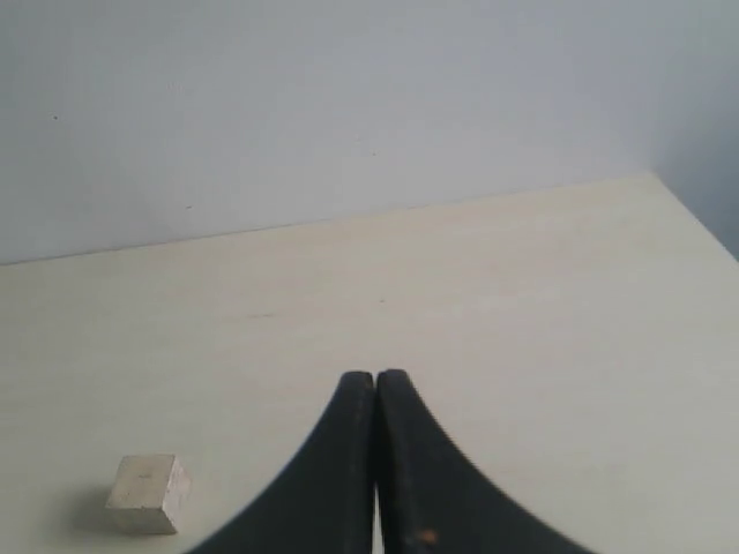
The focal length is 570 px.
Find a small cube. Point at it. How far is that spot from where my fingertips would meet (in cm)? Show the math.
Where the fingertips would meet: pixel (375, 414), depth ~ 12.0 cm
Small cube: pixel (148, 493), depth ~ 38.5 cm
Forward = object depth - fingertip depth = 38.5 - 12.0 = 26.5 cm
Right of the fingertips ~ -14.9 cm
Down from the fingertips ~ 12.6 cm
Distance = sqrt(forward**2 + right**2 + down**2) = sqrt(26.5**2 + (-14.9)**2 + 12.6**2) = 32.9 cm
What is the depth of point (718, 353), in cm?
48.2
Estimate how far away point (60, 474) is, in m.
0.442
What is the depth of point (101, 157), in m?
0.568
